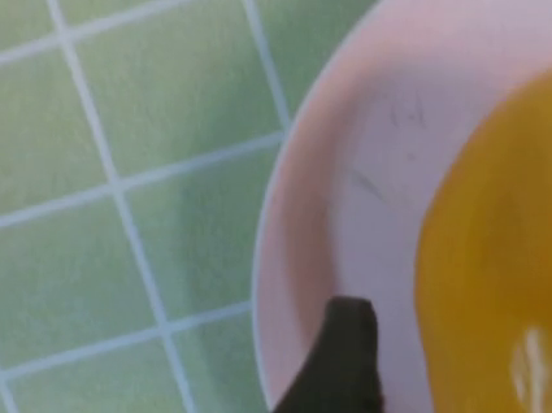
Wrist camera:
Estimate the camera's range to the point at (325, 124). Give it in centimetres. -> 18.7 cm
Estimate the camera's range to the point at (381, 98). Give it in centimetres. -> 19.1 cm
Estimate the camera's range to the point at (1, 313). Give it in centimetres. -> 22.1 cm
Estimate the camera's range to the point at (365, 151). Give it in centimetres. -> 19.6 cm
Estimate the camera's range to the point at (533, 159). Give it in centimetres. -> 14.8 cm
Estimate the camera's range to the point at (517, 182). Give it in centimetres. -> 14.8 cm
